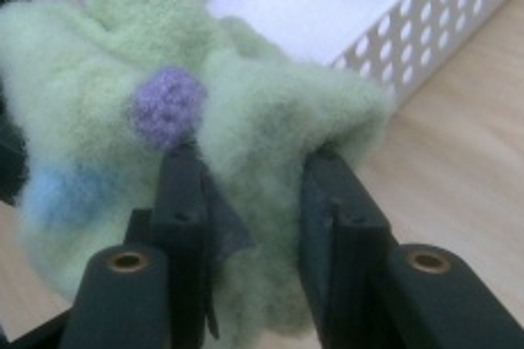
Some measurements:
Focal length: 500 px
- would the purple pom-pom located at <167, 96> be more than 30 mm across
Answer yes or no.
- No
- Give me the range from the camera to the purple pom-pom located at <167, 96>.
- 85 mm
